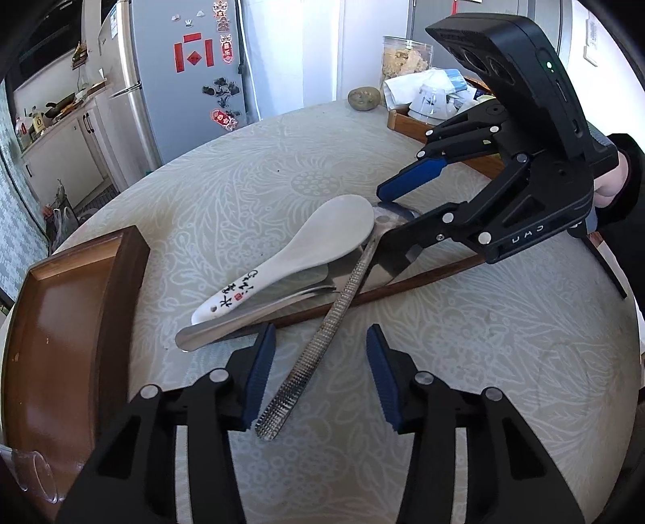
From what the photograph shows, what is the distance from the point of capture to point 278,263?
14.9 centimetres

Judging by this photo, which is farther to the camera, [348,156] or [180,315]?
[348,156]

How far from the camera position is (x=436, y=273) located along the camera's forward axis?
0.150 metres

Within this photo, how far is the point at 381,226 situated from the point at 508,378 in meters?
0.137

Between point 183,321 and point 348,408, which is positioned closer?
point 348,408

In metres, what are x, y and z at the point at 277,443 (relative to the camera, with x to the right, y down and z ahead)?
(-0.020, 0.083, 0.093)

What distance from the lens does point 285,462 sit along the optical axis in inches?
3.42

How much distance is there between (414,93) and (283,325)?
392mm

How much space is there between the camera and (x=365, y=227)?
0.503ft

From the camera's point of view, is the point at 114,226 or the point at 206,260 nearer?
the point at 206,260

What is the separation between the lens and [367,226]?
0.153 m

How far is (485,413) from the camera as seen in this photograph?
0.051 m

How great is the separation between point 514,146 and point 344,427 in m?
0.177

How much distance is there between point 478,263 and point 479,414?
132 millimetres

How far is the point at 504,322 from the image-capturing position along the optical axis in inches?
5.09

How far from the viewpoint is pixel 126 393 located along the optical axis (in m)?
0.096

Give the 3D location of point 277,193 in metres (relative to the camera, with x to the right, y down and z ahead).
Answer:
(-0.037, -0.063, 0.205)

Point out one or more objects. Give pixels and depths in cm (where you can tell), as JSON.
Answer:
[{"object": "white ceramic spoon", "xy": [311, 250], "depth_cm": 15.4}, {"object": "knurled handle", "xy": [315, 355], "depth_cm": 11.9}, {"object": "empty brown wooden tray", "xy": [65, 323]}, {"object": "brown chopstick", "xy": [383, 290], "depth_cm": 14.3}, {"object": "fridge", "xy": [182, 81], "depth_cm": 48.5}]
